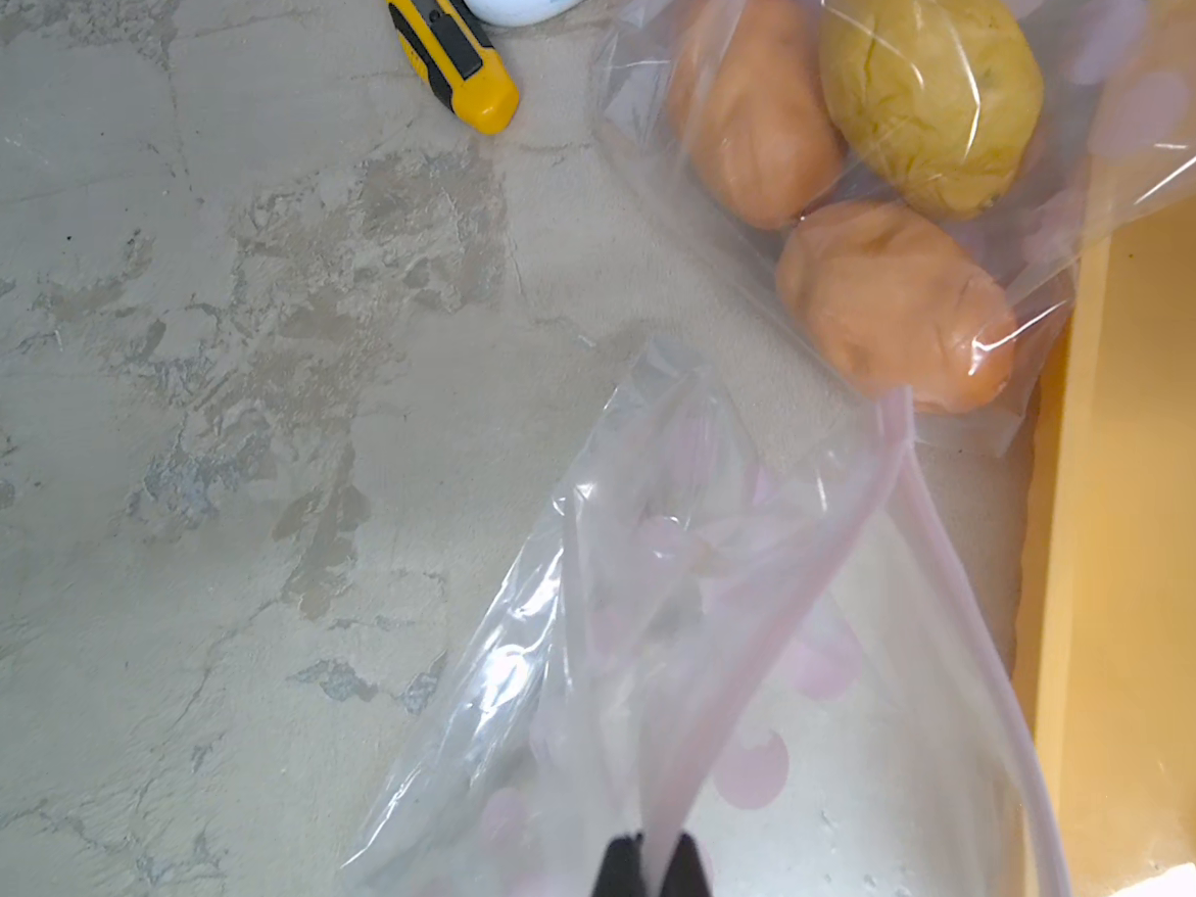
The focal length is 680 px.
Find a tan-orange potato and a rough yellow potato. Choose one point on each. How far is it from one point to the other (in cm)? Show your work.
Tan-orange potato: pixel (903, 312), depth ≈ 23.1 cm
Rough yellow potato: pixel (930, 74), depth ≈ 21.2 cm
Difference across the image ≈ 6.5 cm
Depth difference = 23.1 - 21.2 = 1.9 cm
Total distance = √(difference across the image² + depth difference²) = √(6.5² + 1.9²) = 6.8 cm
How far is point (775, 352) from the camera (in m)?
0.295
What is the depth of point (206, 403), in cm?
33.2
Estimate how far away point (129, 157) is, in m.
0.361
